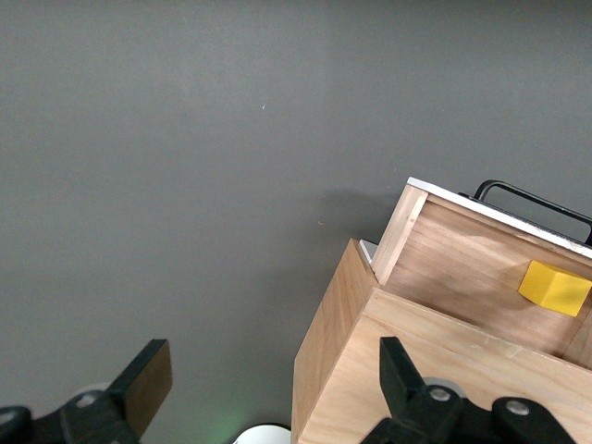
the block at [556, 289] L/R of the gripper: right
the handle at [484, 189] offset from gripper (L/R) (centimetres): right by 23.3
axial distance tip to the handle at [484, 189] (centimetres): 27.3
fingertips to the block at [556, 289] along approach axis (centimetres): 27.1
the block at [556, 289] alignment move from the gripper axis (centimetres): right by 32.7, down by 3.9
